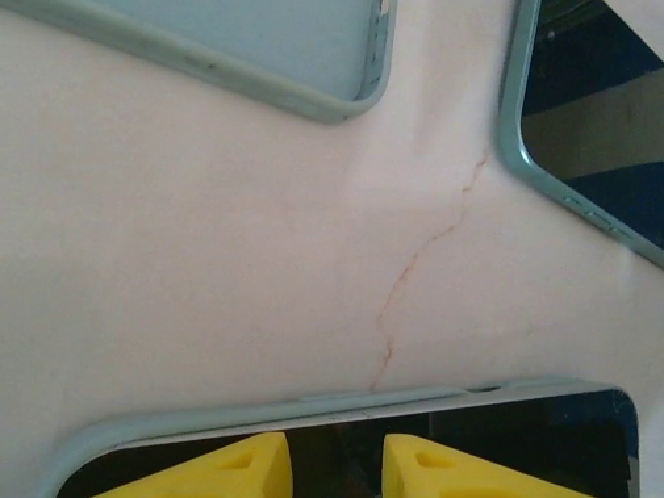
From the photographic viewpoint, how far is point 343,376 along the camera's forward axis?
11.8cm

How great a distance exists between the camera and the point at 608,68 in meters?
0.174

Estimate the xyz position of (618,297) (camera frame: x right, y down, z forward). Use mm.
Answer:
(99, 17, 179)

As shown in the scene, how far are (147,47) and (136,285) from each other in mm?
46

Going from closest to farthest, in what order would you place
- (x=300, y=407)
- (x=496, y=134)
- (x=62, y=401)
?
(x=62, y=401) < (x=300, y=407) < (x=496, y=134)

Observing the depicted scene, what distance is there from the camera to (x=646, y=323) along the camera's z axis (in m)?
0.186

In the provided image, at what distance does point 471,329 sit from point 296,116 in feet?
0.238

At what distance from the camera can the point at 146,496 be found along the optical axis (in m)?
0.069

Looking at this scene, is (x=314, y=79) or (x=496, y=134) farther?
(x=496, y=134)

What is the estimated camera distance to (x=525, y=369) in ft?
0.492

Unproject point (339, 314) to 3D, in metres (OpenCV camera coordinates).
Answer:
(0.002, 0.015, 0.119)

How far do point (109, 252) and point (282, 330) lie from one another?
38 millimetres

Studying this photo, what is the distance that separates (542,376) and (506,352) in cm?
1.7

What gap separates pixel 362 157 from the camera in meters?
0.128

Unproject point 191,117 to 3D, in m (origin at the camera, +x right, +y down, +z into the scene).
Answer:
(-0.029, -0.027, 0.106)

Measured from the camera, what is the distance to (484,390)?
0.454ft

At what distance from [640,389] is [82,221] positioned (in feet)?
0.607

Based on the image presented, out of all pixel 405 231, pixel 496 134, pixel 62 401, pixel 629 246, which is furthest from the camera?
pixel 629 246

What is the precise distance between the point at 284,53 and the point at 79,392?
3.26 inches

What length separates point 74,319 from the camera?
9.0cm

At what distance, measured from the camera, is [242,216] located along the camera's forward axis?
0.110 meters

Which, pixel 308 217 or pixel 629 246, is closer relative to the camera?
pixel 308 217

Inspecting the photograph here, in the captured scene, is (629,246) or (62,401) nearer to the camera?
(62,401)
